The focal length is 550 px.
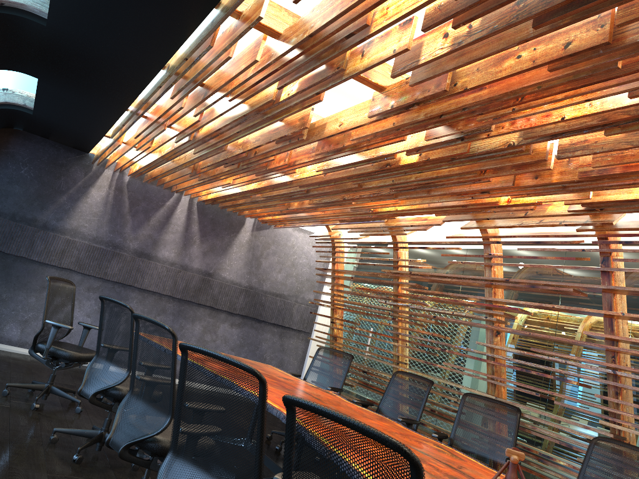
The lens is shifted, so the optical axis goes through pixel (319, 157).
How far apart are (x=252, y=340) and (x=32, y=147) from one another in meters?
4.81

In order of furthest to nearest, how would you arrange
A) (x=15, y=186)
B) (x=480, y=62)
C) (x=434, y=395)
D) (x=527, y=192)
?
(x=15, y=186), (x=434, y=395), (x=527, y=192), (x=480, y=62)

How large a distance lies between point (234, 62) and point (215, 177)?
345cm

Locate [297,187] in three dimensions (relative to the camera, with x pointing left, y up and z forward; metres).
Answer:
(0.27, -0.37, 6.71)

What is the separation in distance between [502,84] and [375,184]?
2.61m

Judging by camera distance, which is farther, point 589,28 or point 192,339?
point 192,339

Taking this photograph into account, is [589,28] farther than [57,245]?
No

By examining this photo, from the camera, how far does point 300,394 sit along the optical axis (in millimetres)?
5112

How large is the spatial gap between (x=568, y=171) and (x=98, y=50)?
3758 millimetres

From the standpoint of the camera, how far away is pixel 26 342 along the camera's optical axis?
795 cm

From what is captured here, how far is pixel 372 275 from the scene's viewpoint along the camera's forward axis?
763cm

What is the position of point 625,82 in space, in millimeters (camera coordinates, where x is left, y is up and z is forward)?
(-1478, 364, 2642)

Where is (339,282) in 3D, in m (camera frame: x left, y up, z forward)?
(-0.31, -2.00, 8.71)

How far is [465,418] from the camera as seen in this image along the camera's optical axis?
17.2ft

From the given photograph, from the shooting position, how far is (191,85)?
428 cm

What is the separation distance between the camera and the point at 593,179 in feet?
13.0

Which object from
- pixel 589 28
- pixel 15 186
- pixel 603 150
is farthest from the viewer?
pixel 15 186

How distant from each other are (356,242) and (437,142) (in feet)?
13.6

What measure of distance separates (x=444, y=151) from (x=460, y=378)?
4.25m

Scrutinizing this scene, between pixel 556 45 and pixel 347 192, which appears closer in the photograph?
pixel 556 45

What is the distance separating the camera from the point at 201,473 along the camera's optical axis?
246 centimetres

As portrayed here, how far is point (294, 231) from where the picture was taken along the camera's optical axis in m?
10.3

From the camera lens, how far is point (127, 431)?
11.2 ft
